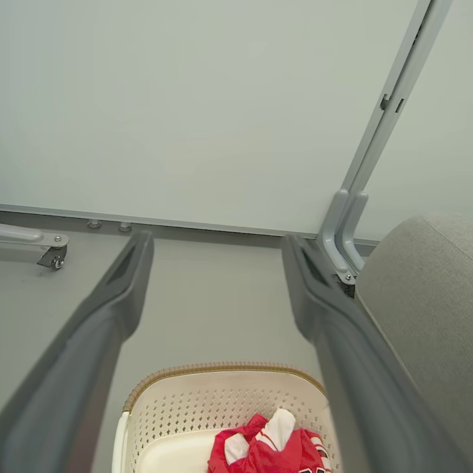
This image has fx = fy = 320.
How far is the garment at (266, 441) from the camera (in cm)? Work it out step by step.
Real span ≈ 16.4 cm
Edges: (215, 441), (321, 441)
Apparent span = 321 - 215 = 106 px
Distance = focal length · real span / apparent span = 320 · 16.4 / 106 = 49.5 cm
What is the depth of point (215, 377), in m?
0.46
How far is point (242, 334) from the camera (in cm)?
70.9
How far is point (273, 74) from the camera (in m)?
0.72
